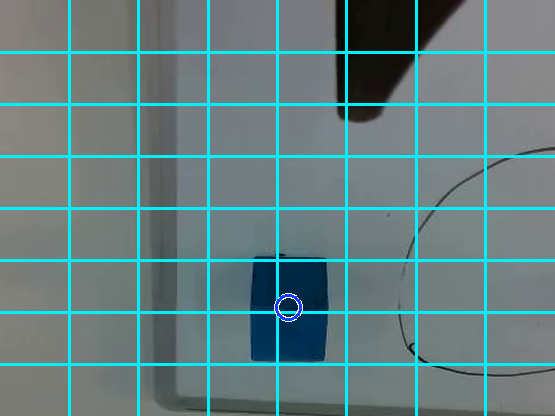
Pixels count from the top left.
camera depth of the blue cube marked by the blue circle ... 45.4 cm.
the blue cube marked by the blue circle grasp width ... 4.9 cm.
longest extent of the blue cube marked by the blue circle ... 7.0 cm.
